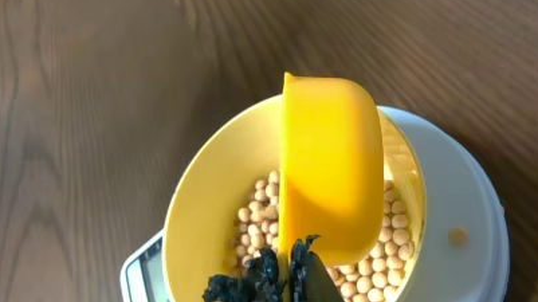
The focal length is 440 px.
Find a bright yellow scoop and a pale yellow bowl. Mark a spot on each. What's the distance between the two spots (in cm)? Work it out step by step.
Bright yellow scoop: at (332, 185), depth ≈ 12.6 cm
Pale yellow bowl: at (236, 159), depth ≈ 22.6 cm
Difference across the image ≈ 3.6 cm
Depth difference = 22.6 − 12.6 = 10.0 cm
Total distance = √(difference across the image² + depth difference²) = √(3.6² + 10.0²) = 10.6 cm
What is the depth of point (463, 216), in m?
0.19
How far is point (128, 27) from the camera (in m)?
0.50
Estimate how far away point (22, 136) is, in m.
0.48
